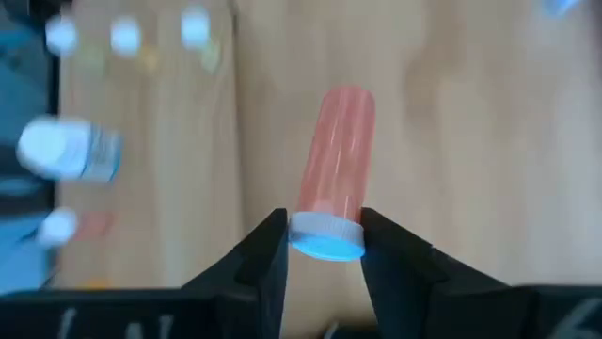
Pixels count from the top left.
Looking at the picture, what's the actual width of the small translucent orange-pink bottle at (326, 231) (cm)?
2.2
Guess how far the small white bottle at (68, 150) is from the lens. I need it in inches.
10.0
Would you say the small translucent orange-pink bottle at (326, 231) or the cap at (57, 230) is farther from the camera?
cap
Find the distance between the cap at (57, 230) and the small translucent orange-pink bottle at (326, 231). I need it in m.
0.280
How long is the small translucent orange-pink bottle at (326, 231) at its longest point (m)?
0.065
